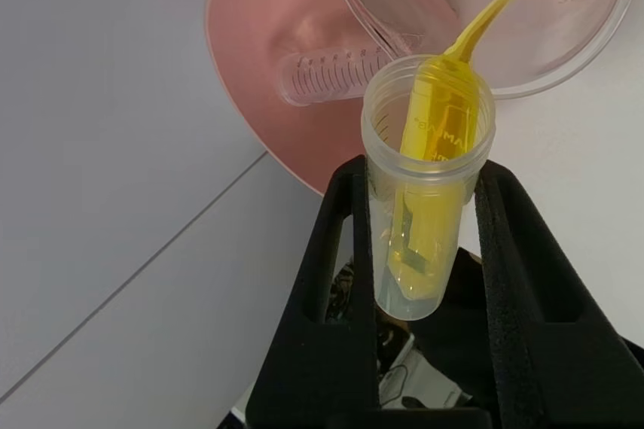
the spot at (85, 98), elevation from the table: 13 cm
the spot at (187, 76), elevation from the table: 6 cm
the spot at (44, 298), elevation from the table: 22 cm
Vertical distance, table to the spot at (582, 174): 0 cm
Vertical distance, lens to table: 21 cm
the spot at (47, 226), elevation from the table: 19 cm
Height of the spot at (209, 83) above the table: 4 cm
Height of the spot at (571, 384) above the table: 18 cm
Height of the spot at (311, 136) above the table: 5 cm
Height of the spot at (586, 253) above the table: 0 cm
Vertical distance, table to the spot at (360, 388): 19 cm
